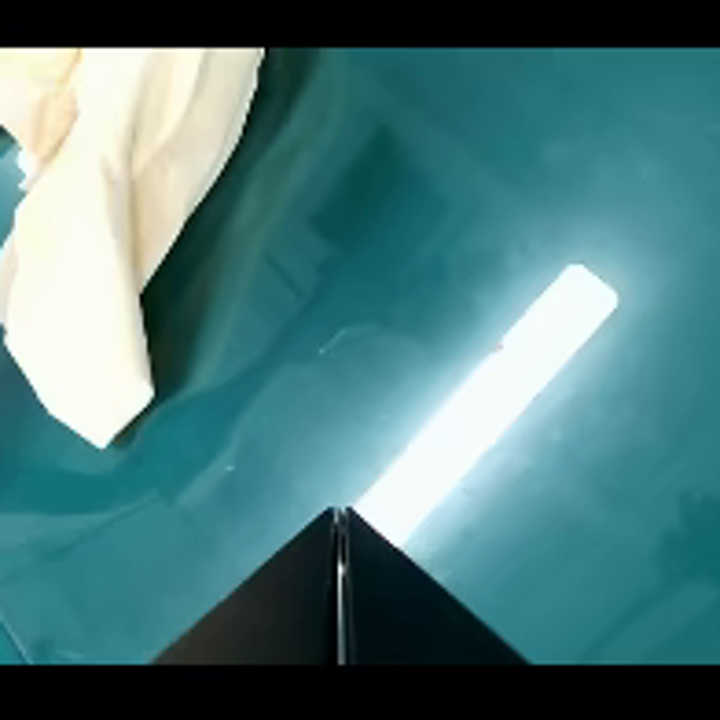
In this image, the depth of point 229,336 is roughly 0.515 m.
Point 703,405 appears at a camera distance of 0.401 m.
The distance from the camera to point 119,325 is 0.499 m.
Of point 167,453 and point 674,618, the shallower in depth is point 674,618.
